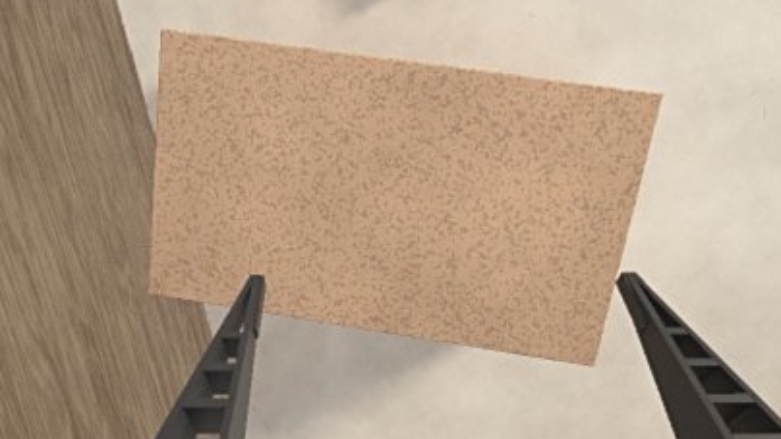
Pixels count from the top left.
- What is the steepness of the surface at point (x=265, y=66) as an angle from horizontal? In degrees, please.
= 0
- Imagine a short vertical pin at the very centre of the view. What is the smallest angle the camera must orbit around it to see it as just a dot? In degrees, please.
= 14
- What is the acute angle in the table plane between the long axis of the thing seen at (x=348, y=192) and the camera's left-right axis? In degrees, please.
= 8
